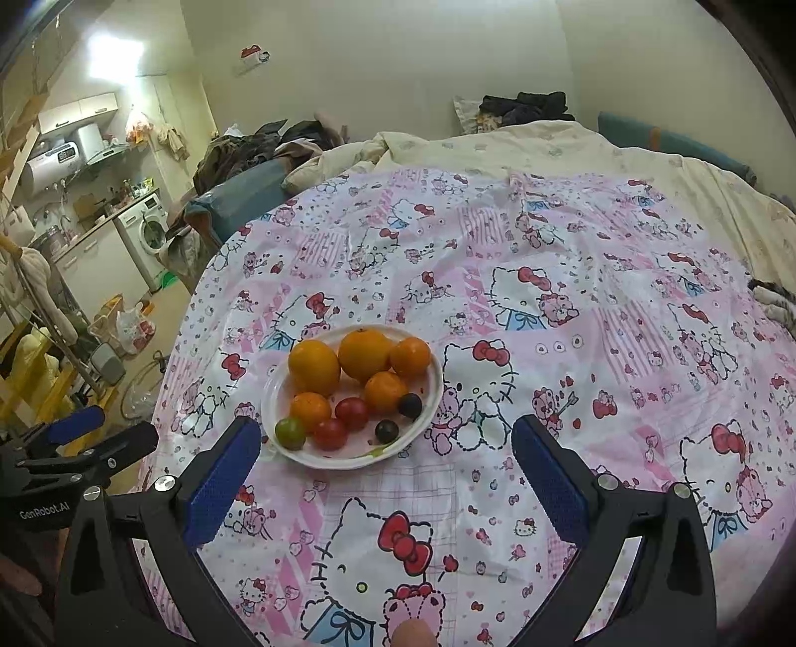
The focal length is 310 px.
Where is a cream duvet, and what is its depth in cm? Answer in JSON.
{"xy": [547, 144], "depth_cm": 90.4}
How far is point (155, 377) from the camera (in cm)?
122.9
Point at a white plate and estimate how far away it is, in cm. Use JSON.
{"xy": [433, 398], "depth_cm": 29.0}
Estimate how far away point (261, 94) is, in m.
1.180
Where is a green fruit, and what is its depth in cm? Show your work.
Location: (291, 432)
Endpoints: (282, 418), (298, 450)
Size in pixels = sqrt((298 - 282)^2 + (450 - 418)^2) = 36 px
Physical size: about 3.3 cm
Depth = focal length * physical size / size in pixels = 310 * 3.3 / 36 = 28.4 cm
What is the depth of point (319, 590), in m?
0.175
